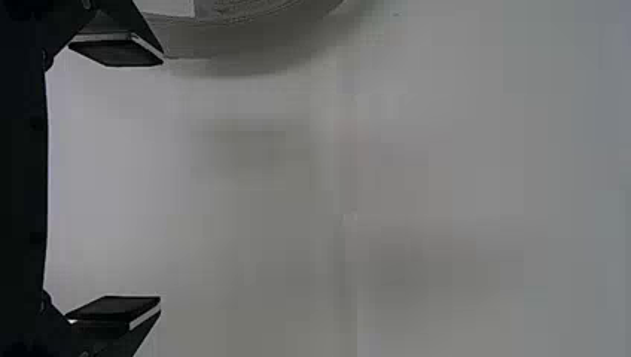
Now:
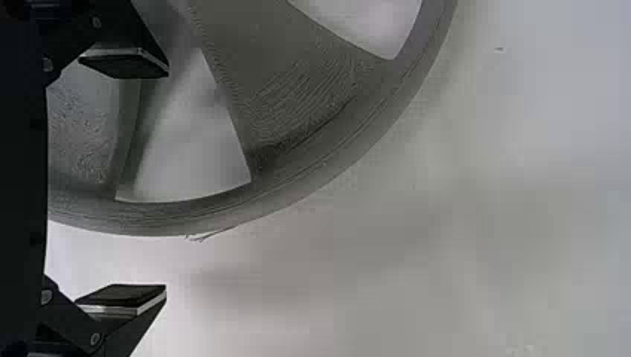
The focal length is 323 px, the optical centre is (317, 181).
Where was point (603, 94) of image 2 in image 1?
[448, 68]
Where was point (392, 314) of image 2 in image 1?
[270, 169]
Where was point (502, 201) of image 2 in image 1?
[367, 114]
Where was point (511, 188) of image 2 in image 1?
[375, 107]
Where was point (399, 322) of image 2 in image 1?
[274, 176]
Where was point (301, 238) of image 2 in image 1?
[219, 96]
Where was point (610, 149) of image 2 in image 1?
[442, 103]
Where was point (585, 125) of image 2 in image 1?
[432, 83]
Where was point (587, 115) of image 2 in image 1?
[435, 77]
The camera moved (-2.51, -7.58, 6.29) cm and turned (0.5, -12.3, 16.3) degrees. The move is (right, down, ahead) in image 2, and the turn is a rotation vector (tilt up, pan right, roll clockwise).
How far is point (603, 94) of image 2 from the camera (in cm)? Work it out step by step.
Match in image 1: (448, 68)
Lens distortion: small
Corrected for the turn = (448, 68) rotated by (-0.5, 12.3, -16.3) degrees = (493, 13)
Shift in x = 493 - 603 = -110 px
Pixels from centre = 493 - 317 = 176 px
Depth = (focal length × move right - pixels from centre × move ahead) / shift = (323 × (-2.51) - 176 × 6.29) / (-110) = (-810.73 - 1107.04) / (-110) = -1917.77 / (-110) = 17.4 cm
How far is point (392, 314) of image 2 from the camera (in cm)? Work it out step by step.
Match in image 1: (270, 169)
Lens distortion: small
Corrected for the turn = (270, 169) rotated by (-0.5, 12.3, -16.3) degrees = (338, 176)
Shift in y = 176 - 314 = -138 px
Pixels from centre = 176 - 181 = -5 px
Depth = (focal length × move down - pixels from centre × move ahead) / shift = (323 × (-7.58) - (-5) × 6.29) / (-138) = (-2448.34 - (-31.45)) / (-138) = -2416.89 / (-138) = 17.5 cm
